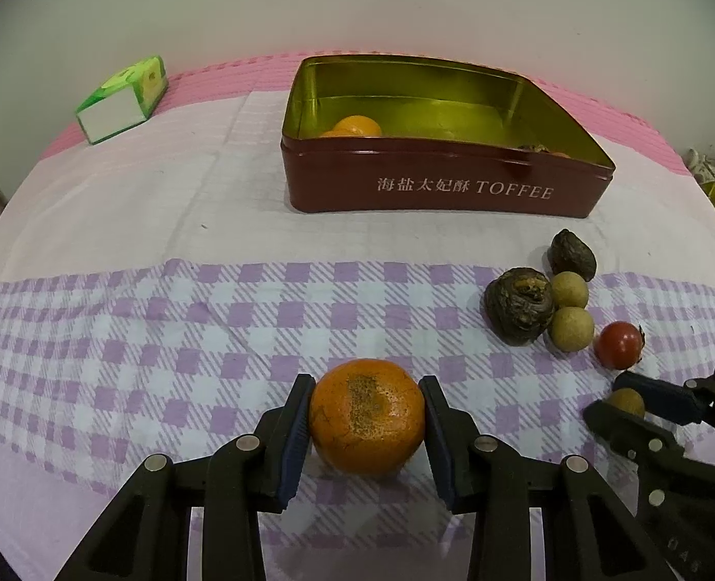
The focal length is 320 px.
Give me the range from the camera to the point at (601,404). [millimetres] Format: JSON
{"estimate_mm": 113}
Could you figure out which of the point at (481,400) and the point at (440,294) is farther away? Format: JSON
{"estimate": "point at (440,294)"}
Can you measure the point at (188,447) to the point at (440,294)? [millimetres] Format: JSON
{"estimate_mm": 145}
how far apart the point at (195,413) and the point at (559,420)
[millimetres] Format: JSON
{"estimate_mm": 175}
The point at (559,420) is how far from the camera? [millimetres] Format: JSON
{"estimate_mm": 123}
